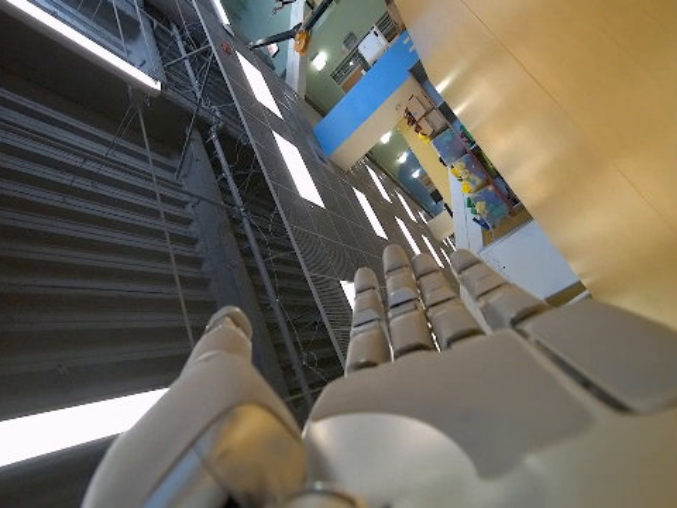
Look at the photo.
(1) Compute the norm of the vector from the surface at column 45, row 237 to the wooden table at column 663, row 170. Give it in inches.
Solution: 112.0
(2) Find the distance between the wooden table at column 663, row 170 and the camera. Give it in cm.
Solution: 36.9
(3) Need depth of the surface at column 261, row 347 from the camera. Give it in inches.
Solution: 105.4
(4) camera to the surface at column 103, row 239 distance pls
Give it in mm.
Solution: 2280
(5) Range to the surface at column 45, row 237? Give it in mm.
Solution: 2019
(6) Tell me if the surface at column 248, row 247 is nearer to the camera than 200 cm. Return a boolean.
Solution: false
